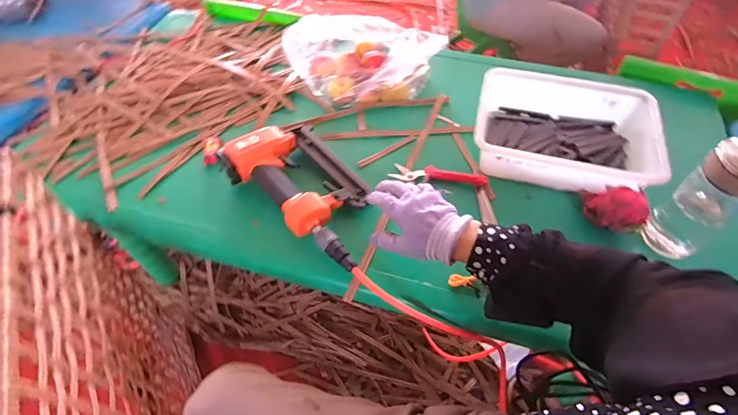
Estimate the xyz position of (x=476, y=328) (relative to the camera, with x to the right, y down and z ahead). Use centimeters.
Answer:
(13.9, 15.6, 51.1)

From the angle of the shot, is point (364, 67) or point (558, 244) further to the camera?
point (364, 67)

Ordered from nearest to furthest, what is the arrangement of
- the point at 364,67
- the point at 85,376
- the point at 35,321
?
the point at 35,321 → the point at 85,376 → the point at 364,67

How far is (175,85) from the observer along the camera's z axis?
0.760 meters

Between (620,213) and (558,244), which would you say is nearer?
(558,244)

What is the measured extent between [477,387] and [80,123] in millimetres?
965

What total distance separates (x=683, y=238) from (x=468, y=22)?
104.2 centimetres

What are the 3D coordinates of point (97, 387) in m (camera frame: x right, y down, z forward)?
(-0.305, 0.202, 0.444)

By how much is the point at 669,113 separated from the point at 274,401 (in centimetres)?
91.4

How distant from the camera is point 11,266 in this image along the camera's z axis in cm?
38.7

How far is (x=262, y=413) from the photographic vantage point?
1.477 feet

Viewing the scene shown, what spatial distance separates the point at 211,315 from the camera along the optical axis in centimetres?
97.0

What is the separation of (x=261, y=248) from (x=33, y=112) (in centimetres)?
54.2

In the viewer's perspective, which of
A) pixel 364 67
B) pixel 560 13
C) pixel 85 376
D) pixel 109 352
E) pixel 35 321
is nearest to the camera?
pixel 35 321

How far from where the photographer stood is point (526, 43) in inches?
52.69

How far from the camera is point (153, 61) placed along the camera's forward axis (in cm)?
82.0

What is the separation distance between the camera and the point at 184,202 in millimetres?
618

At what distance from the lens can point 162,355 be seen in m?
0.709

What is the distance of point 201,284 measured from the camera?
3.358ft

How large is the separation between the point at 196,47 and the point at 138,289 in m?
0.510

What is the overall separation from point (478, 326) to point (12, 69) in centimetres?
98.5

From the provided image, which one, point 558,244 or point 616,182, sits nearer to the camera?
point 558,244

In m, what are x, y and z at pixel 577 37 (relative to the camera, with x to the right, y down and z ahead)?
(0.662, -0.539, 1.254)
